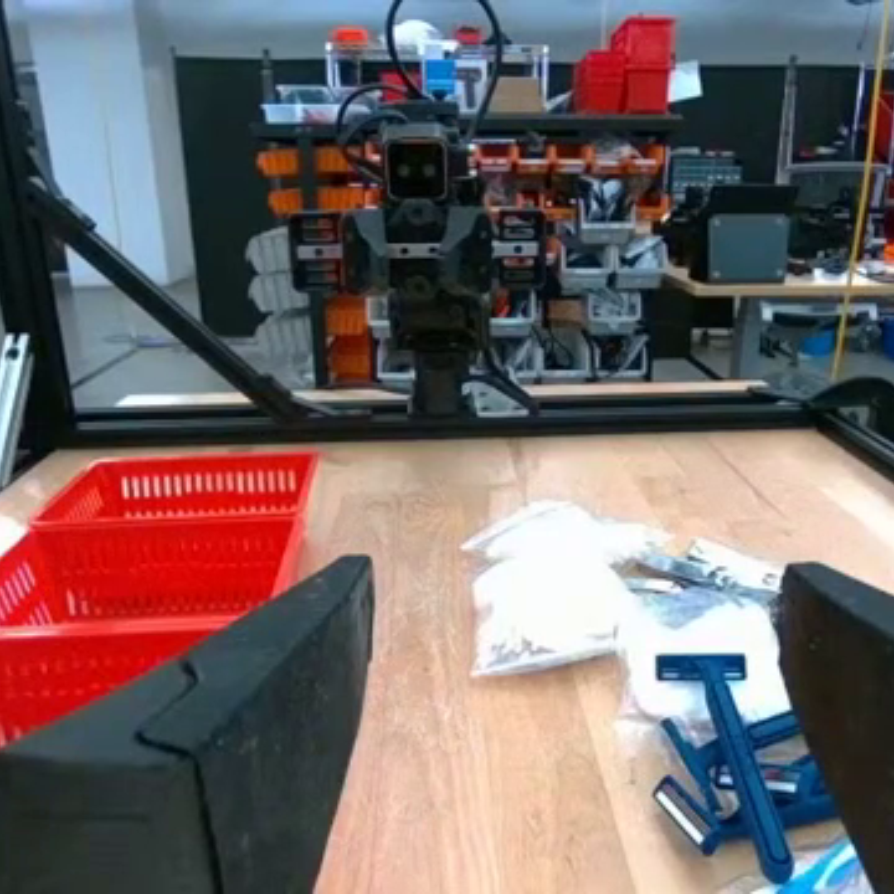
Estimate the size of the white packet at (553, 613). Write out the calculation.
Actual size ≈ 7.7 cm
Edge pixels: (478, 613), (619, 613)
Apparent size = 619 - 478 = 141 px
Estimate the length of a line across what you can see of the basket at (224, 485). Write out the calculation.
Actual size ≈ 15.2 cm
Edge pixels: (59, 494), (309, 482)
Apparent size = sqrt((309 - 59)^2 + (494 - 482)^2) = 250 px
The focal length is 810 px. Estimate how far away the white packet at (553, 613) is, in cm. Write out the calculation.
Depth = focal length * actual size / apparent size = 810 * 7.7 / 141 = 44.2 cm
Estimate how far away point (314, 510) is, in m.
0.601
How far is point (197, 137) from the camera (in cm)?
415.2
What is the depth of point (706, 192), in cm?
228.1
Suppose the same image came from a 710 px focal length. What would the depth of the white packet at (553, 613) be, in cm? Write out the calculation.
Depth = focal length * actual size / apparent size = 710 * 7.7 / 141 = 38.8 cm
